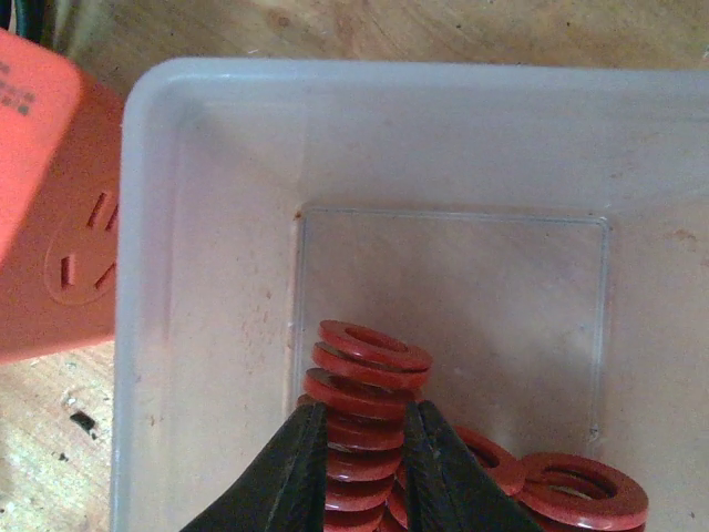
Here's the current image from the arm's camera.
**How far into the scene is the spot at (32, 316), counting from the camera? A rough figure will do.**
8 centimetres.

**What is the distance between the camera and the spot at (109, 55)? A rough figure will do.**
13 centimetres.

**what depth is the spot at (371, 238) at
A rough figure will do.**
13 centimetres.

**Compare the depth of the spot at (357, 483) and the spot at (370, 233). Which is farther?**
The spot at (370, 233).

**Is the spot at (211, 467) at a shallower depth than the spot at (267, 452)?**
No.

